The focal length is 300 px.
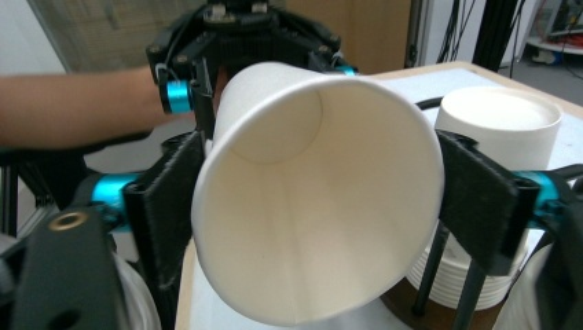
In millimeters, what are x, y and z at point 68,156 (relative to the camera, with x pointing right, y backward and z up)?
(-296, -393, 11)

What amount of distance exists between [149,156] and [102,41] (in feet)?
2.993

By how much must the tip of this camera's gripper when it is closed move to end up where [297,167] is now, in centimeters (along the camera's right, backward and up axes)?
(-0.5, -5.0, 0.5)

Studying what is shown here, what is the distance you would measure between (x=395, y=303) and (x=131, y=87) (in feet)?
1.068

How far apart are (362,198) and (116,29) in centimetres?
224.6

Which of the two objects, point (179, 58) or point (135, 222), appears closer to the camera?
point (135, 222)

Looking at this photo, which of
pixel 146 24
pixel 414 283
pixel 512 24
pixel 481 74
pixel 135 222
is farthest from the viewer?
pixel 146 24

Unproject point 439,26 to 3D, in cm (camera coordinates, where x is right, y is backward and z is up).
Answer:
(94.2, -188.9, 87.7)

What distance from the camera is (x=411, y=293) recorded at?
0.698ft

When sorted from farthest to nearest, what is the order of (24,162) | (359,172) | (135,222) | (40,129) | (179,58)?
(24,162), (40,129), (179,58), (359,172), (135,222)

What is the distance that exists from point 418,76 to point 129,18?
6.337 feet

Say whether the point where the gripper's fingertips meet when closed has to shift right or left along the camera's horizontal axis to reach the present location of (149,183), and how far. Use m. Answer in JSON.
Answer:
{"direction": "left", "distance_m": 0.043}

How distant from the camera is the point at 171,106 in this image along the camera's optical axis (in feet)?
0.531

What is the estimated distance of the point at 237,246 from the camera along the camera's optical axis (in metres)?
0.099

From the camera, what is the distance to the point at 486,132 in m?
0.141

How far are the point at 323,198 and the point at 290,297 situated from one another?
0.178ft

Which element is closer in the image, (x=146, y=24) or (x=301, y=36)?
(x=301, y=36)

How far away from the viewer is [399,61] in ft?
6.584

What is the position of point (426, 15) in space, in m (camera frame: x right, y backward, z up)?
(0.855, -1.872, 0.939)

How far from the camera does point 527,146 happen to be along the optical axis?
0.139m

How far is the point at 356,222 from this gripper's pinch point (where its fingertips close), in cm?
3.0

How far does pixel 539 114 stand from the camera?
0.486 feet

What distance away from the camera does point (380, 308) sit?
0.218m

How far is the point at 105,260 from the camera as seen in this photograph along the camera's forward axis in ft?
0.185

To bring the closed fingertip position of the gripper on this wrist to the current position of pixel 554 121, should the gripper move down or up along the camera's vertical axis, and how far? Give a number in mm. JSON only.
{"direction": "up", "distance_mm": 27}

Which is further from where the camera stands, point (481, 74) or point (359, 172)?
point (481, 74)

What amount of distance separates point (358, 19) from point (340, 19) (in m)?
0.114
